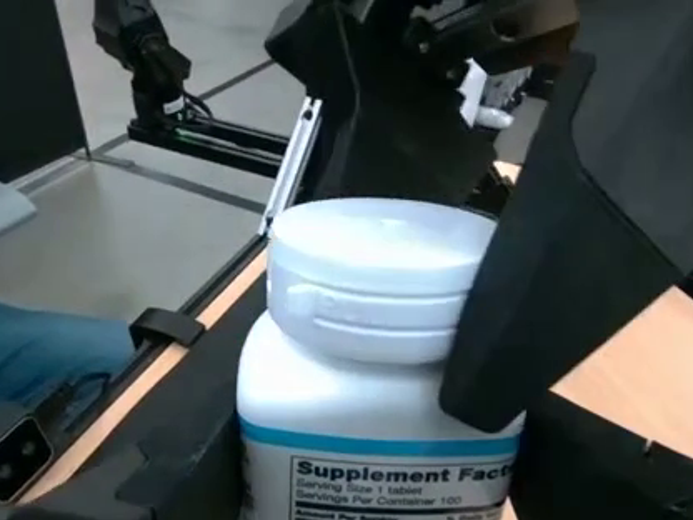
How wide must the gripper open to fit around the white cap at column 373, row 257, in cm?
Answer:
around 3.0 centimeters
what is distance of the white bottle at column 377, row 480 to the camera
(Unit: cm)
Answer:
around 8.1 centimeters
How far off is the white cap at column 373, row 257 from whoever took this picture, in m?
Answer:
around 0.077 meters
